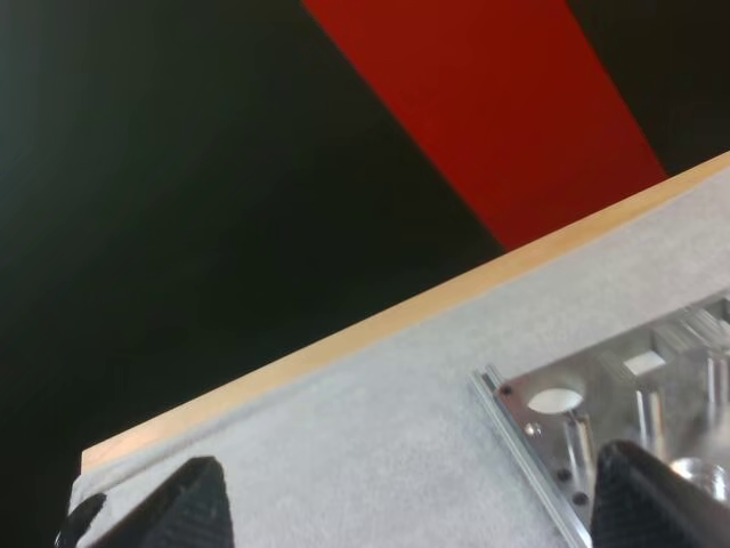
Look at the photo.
Can you tell me whether the surface at (642, 105) or the surface at (557, 325) is closer to the camera?
A) the surface at (642, 105) B) the surface at (557, 325)
B
Say the depth of the surface at (345, 473).
A) 626 millimetres B) 290 millimetres
A
the depth at the surface at (438, 256)?
A) 1181 millimetres B) 2506 millimetres
A
